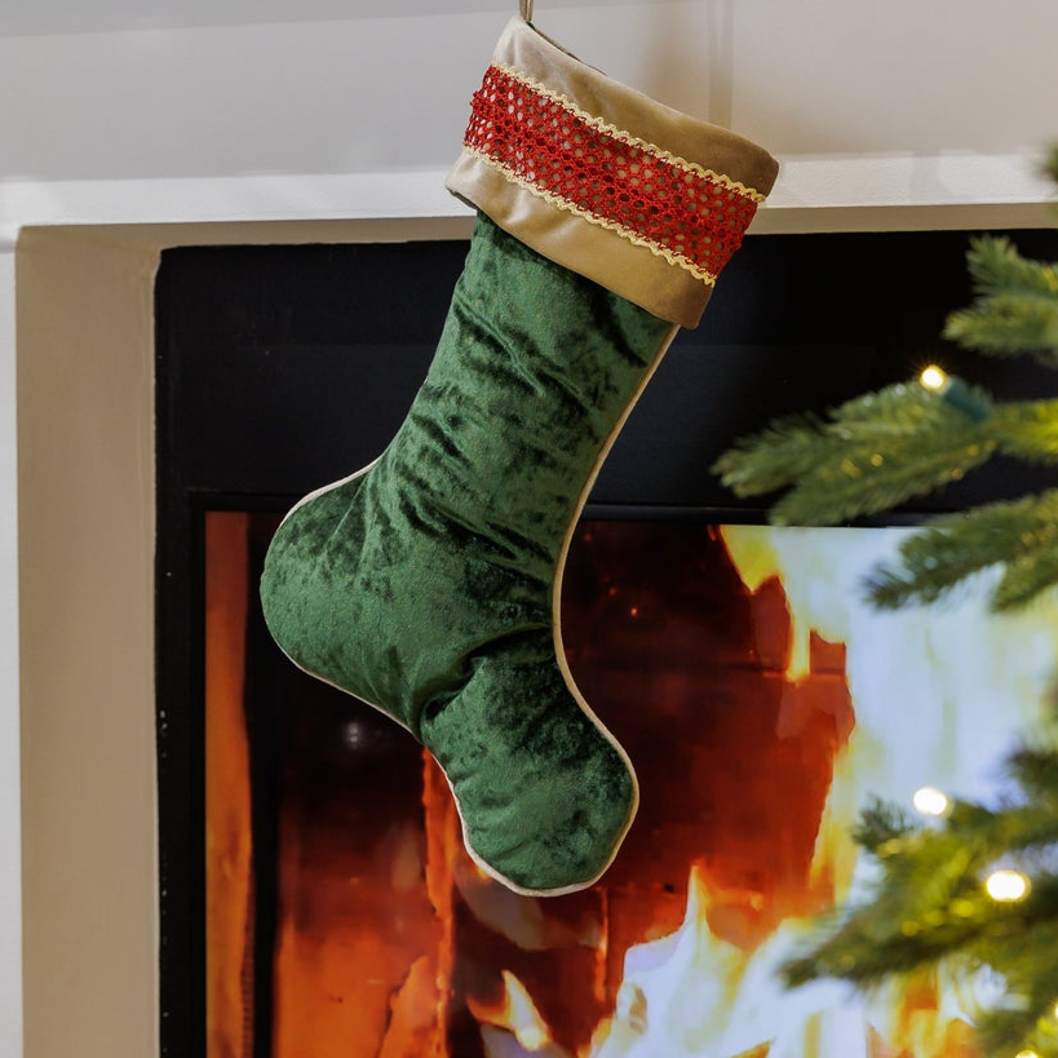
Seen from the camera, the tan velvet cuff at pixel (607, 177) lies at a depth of 44.2 inches.
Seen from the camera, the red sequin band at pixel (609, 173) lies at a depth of 44.2 inches.
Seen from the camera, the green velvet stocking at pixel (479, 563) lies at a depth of 45.9 inches.
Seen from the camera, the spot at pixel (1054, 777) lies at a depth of 30.6 inches.
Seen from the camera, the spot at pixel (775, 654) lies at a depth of 53.6 inches.
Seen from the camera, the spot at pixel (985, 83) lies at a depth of 46.0 inches.
